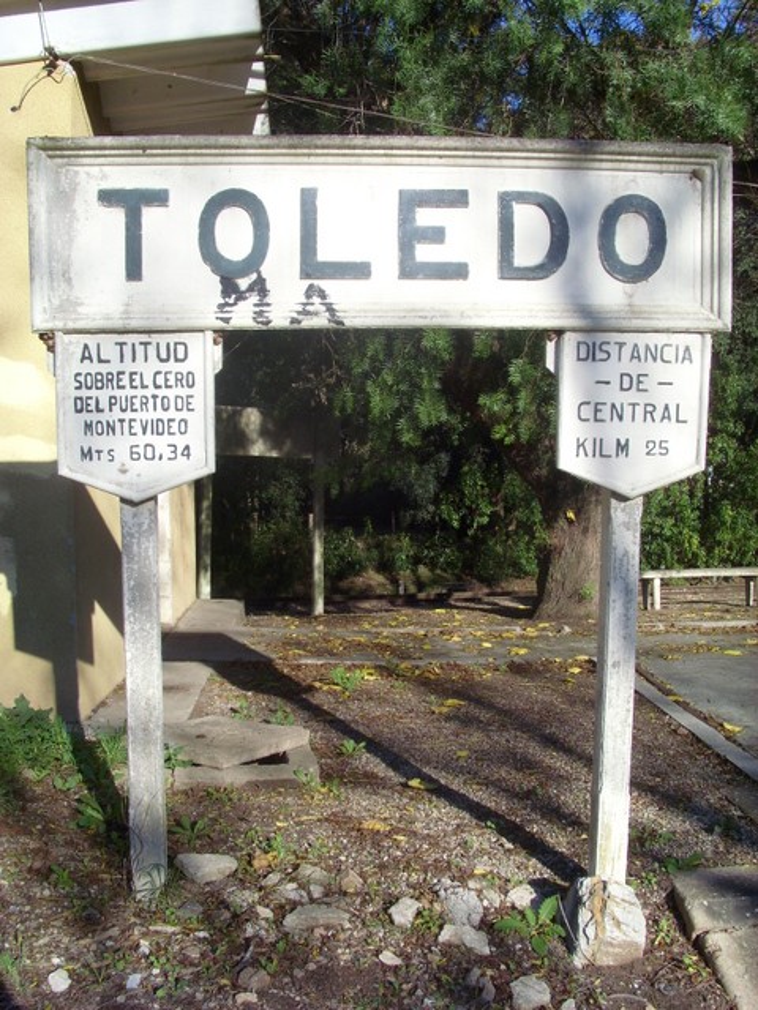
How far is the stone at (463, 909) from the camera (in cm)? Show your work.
Endpoints: (441, 906), (483, 906)
True span ≈ 15.1 cm
Span in pixels = 483 - 441 = 42 px
Focal length ≈ 1020 px
Depth = focal length · true span / span in pixels = 1020 · 15.1 / 42 = 366.7 cm
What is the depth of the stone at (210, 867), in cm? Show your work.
Endpoints: (174, 864), (237, 865)
True span ≈ 24.4 cm
Span in pixels = √((237 - 174)² + (865 - 864)²) = 63 px
Depth = focal length · true span / span in pixels = 1020 · 24.4 / 63 = 395.0 cm
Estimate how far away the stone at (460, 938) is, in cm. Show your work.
Endpoints: (439, 933), (490, 948)
True span ≈ 18.4 cm
Span in pixels = √((490 - 439)² + (948 - 933)²) = 53 px
Depth = focal length · true span / span in pixels = 1020 · 18.4 / 53 = 354.1 cm
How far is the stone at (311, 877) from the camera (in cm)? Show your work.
Endpoints: (296, 870), (331, 880)
True span ≈ 13.9 cm
Span in pixels = √((331 - 296)² + (880 - 870)²) = 36 px
Depth = focal length · true span / span in pixels = 1020 · 13.9 / 36 = 393.8 cm
